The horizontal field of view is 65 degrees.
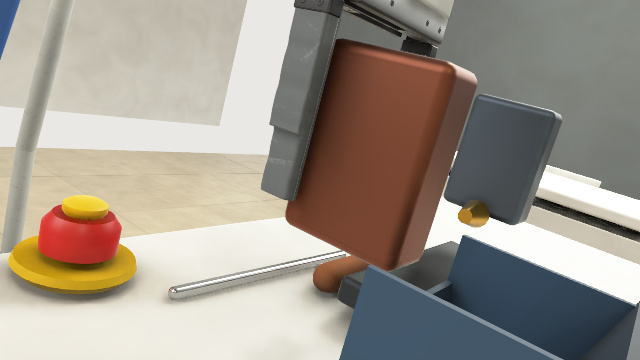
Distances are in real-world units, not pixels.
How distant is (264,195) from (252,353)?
345.8 centimetres

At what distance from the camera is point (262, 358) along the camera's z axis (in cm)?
34.6

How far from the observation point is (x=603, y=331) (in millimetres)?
262

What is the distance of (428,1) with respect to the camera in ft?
1.20

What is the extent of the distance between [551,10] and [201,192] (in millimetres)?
2917

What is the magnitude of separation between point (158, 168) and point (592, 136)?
318.4cm

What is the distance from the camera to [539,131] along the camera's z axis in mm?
529

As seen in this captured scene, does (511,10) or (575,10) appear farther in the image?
(511,10)

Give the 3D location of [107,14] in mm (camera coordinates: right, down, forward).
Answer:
(-2025, -1577, 4816)

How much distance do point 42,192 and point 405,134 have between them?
2832 millimetres

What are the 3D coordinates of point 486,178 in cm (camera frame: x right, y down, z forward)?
(18.5, -0.2, 56.2)

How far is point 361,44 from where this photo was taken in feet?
1.02

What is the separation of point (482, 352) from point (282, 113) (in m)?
0.19

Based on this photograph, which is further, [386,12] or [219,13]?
[219,13]

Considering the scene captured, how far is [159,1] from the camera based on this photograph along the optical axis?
5.20 m

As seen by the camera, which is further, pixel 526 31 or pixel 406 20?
pixel 526 31

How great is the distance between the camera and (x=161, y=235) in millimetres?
507

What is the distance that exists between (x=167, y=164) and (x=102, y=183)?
0.87 m

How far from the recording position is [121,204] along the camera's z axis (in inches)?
110.87

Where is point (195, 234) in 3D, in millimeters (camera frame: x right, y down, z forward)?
(-131, 58, 533)

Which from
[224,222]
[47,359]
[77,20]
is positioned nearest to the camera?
[47,359]

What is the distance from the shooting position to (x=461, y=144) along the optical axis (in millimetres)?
578

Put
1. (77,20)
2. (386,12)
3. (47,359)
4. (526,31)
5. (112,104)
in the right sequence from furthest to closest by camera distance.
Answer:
(112,104), (77,20), (526,31), (386,12), (47,359)
